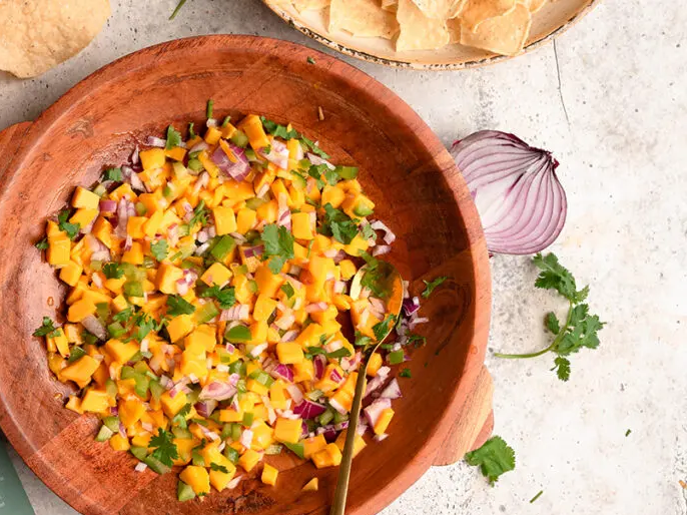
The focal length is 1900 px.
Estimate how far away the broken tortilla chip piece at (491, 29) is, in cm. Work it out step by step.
Endpoints: (458, 21), (531, 21)
Actual span ≈ 4.4 cm
Span in pixels = 531 - 458 = 73 px
Depth = focal length · actual span / span in pixels = 1900 · 4.4 / 73 = 114.5 cm
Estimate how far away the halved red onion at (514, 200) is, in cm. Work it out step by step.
Endpoints: (487, 130), (536, 253)
Actual span ≈ 8.3 cm
Span in pixels = √((536 - 487)² + (253 - 130)²) = 132 px
Depth = focal length · actual span / span in pixels = 1900 · 8.3 / 132 = 119.5 cm
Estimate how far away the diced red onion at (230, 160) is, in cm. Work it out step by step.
Endpoints: (215, 148), (248, 174)
Actual span ≈ 2.5 cm
Span in pixels = √((248 - 215)² + (174 - 148)²) = 42 px
Depth = focal length · actual span / span in pixels = 1900 · 2.5 / 42 = 113.1 cm
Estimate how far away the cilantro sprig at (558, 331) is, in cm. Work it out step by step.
Endpoints: (551, 252), (506, 358)
Actual span ≈ 7.4 cm
Span in pixels = √((551 - 506)² + (358 - 252)²) = 115 px
Depth = focal length · actual span / span in pixels = 1900 · 7.4 / 115 = 122.3 cm
